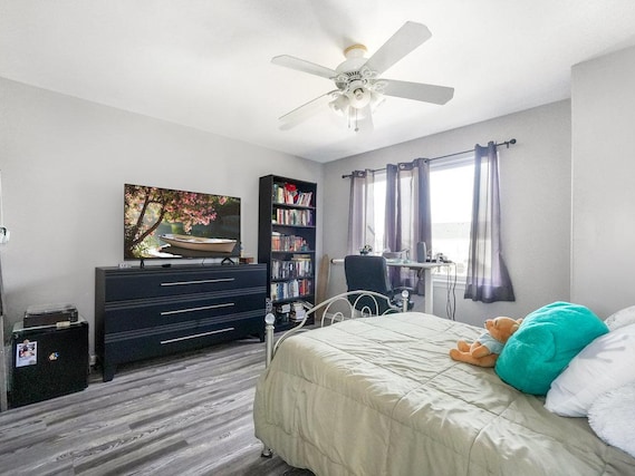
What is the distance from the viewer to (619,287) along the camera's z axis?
2.10 m

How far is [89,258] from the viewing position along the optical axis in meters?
2.70

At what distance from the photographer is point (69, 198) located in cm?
260

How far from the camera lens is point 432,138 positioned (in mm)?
3660

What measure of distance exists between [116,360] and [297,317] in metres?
2.12

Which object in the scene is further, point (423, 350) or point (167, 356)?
point (167, 356)

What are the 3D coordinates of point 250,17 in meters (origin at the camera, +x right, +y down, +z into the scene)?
(-0.39, -1.27, 1.74)

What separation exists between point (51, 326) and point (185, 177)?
182cm

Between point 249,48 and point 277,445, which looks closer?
point 277,445

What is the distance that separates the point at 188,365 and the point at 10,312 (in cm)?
145

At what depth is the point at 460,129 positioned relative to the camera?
3.45m

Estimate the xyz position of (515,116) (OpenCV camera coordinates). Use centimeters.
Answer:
(191, -118, 309)

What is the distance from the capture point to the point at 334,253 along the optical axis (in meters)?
4.63

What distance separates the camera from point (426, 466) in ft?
2.91

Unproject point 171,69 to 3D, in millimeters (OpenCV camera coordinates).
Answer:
(-1094, -1256, 2233)

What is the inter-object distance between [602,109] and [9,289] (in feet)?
15.0

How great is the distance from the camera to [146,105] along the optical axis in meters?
2.81

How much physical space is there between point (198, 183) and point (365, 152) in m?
2.29

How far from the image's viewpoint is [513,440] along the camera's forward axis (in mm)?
812

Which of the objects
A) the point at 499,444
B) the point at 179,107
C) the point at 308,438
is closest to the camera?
the point at 499,444

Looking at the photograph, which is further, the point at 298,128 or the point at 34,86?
the point at 298,128

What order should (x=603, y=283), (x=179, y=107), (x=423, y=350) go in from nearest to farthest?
1. (x=423, y=350)
2. (x=603, y=283)
3. (x=179, y=107)

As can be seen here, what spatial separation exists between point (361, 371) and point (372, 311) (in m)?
1.84
